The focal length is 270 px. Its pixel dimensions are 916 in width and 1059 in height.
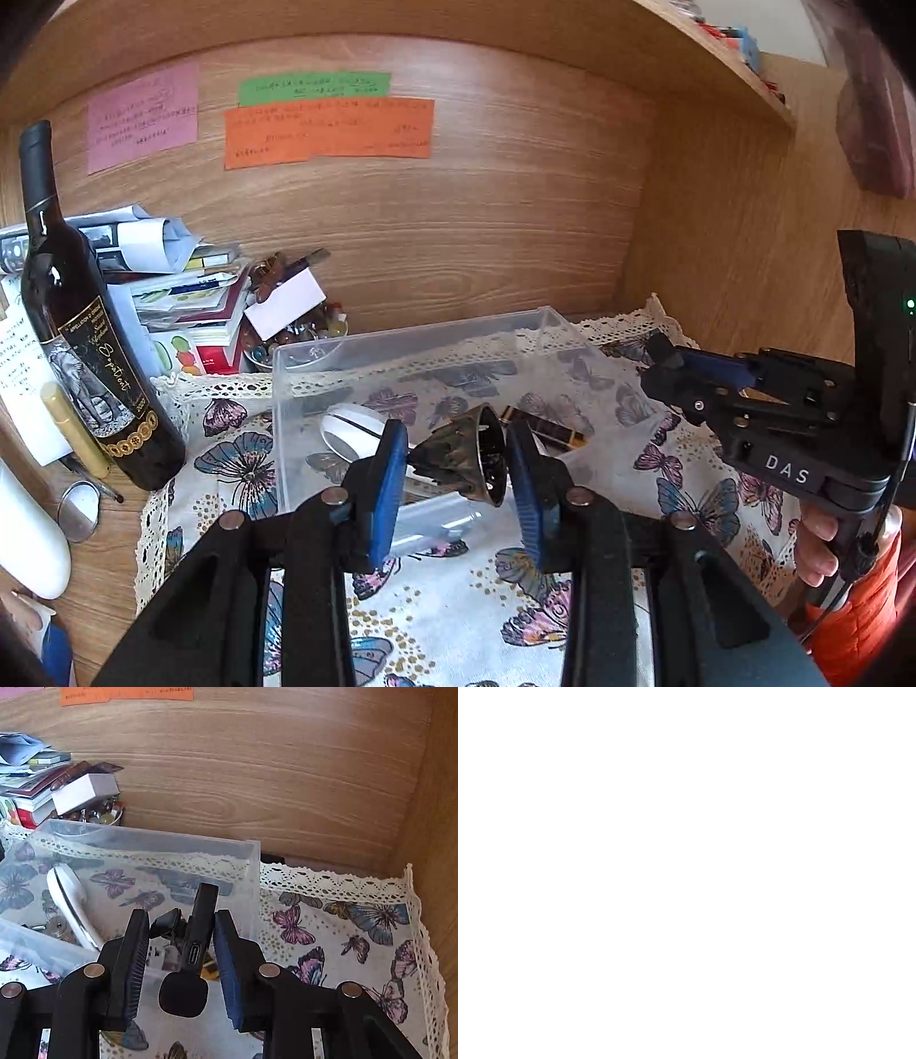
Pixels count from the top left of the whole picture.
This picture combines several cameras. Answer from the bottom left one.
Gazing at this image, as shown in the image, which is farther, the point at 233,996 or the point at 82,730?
the point at 82,730

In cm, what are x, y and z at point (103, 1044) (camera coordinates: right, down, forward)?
(-9.2, 14.1, 17.2)

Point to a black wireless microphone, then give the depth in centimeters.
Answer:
(197,936), 10.7 centimeters

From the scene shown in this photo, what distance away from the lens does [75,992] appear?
63 mm

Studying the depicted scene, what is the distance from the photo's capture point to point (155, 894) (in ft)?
1.013

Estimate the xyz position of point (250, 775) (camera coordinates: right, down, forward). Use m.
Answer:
(0.032, -0.128, 0.349)

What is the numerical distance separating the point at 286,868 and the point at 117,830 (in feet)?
0.679

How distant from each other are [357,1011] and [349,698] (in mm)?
334

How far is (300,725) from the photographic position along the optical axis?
296 millimetres

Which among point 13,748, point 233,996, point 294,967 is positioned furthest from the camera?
point 13,748

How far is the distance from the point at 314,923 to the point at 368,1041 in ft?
0.799

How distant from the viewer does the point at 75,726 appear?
32.2 centimetres

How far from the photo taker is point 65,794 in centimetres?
31.3

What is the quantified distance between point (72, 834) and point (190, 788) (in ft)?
0.575

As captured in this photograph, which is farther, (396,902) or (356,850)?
(356,850)

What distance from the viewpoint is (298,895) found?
0.328m

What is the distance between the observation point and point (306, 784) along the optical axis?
0.344m

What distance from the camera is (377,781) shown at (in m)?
0.320
